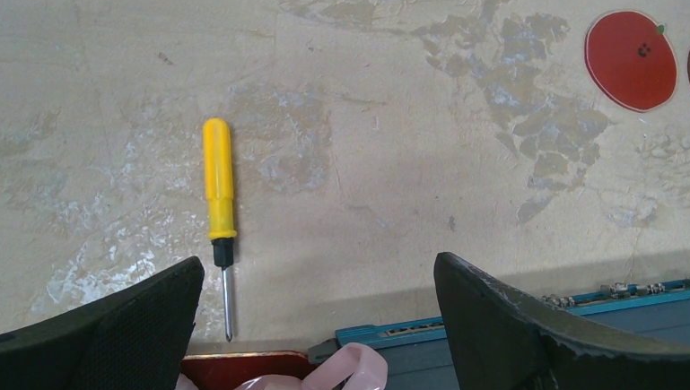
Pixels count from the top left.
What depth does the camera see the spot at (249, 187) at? 270 millimeters from the camera.
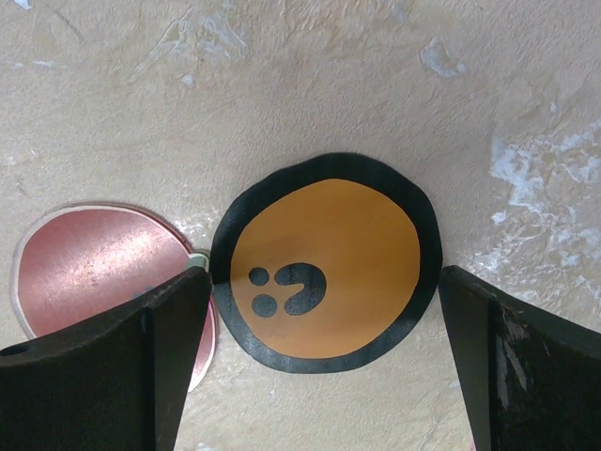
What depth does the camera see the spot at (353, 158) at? 140 millimeters from the camera.
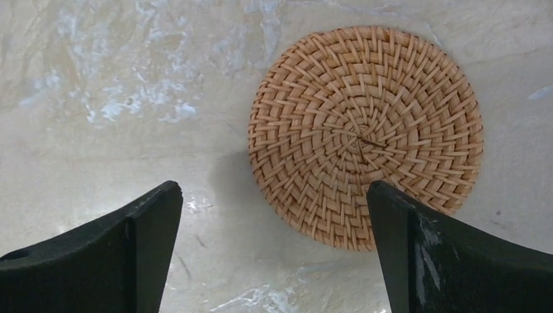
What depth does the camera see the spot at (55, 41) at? 180 millimeters from the camera.
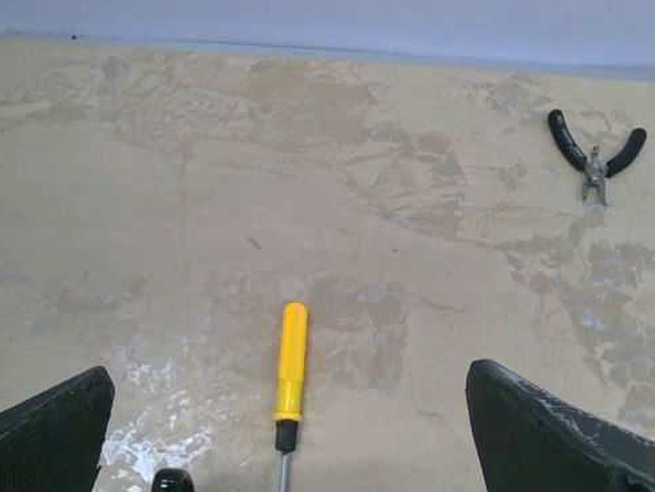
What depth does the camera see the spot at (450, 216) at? 454 millimeters from the camera.
